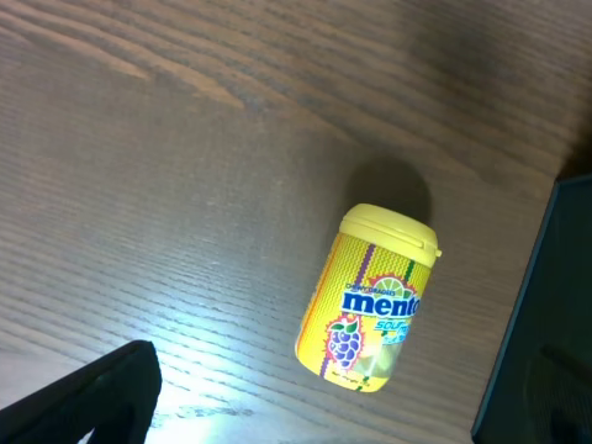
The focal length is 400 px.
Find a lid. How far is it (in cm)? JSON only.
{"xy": [379, 226], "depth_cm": 20.4}
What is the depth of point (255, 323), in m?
0.251
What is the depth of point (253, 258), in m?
0.252
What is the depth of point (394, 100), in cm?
26.5
